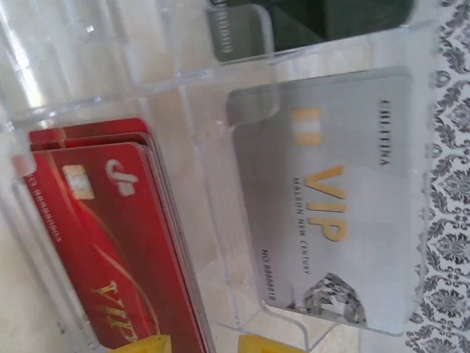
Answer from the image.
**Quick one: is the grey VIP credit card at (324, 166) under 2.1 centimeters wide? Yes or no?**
no

